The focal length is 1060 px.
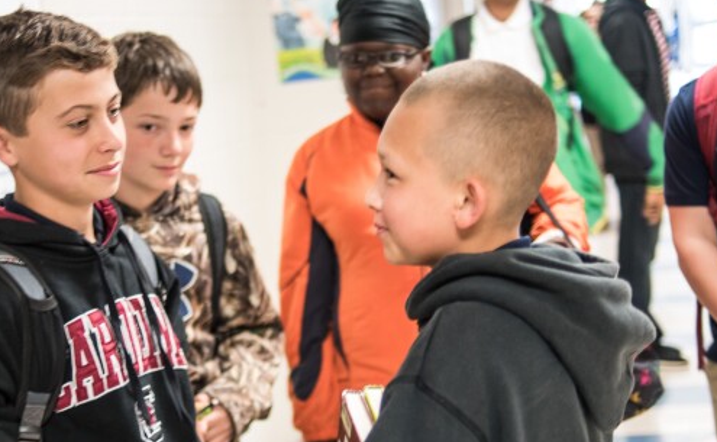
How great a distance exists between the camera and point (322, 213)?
7.23ft

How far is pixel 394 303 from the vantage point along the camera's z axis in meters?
2.17

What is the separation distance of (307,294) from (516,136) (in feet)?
3.42

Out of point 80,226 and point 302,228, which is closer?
point 80,226

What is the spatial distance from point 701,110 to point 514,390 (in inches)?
50.1

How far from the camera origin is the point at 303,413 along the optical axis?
2.27 meters

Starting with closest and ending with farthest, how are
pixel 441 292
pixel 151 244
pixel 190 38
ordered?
1. pixel 441 292
2. pixel 151 244
3. pixel 190 38

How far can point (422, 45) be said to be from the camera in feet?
7.53

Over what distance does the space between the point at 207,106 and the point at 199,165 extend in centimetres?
25

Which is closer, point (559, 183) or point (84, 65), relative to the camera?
point (84, 65)

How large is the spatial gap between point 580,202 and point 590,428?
3.23 ft

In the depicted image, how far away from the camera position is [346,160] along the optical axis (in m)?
2.22

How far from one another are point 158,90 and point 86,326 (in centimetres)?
62

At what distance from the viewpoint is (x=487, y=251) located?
1.25 meters

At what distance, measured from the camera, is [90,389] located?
1.47m

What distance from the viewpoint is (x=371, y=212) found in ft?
7.05

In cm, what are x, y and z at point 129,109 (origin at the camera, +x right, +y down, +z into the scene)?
(-43, -21, 197)

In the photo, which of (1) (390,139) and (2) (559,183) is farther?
(2) (559,183)

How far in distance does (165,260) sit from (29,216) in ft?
1.65

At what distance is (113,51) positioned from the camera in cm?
162

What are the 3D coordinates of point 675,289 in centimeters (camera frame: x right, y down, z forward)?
(201, 44, 690)

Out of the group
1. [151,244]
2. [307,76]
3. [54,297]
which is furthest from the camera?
[307,76]

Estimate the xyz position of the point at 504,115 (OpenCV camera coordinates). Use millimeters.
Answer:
(169, -122, 1264)
